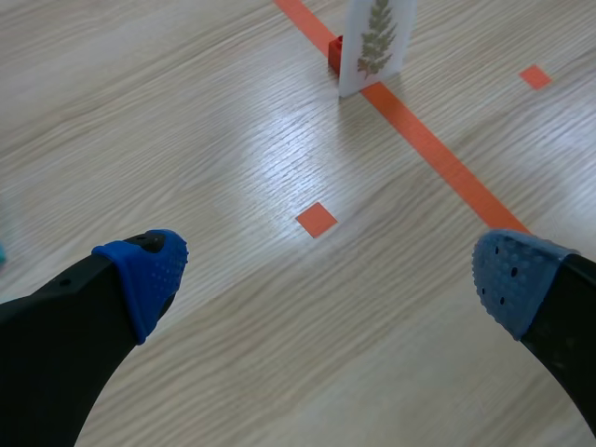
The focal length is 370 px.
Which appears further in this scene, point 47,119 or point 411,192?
point 47,119

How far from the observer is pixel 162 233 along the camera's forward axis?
0.334 feet

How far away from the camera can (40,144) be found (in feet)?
0.862

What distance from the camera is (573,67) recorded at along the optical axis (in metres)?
0.282

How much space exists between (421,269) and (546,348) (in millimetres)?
149

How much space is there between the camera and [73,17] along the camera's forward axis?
0.303m

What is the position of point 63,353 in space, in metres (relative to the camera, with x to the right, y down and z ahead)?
(-0.046, 0.024, 0.070)

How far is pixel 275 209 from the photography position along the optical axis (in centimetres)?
24.5

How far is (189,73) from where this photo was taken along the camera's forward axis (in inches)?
11.14

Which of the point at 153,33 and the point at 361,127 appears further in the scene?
the point at 153,33

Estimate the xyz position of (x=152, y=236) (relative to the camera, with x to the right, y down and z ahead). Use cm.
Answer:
(-4.0, 0.2, 9.9)

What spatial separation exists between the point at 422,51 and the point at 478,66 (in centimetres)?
4.5

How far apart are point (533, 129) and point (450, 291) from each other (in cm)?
14.0

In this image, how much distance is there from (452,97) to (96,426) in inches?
12.55

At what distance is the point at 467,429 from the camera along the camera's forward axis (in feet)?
0.660

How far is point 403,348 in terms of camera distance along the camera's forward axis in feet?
0.707

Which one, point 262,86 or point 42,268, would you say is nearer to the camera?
point 42,268

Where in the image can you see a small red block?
[334, 55]
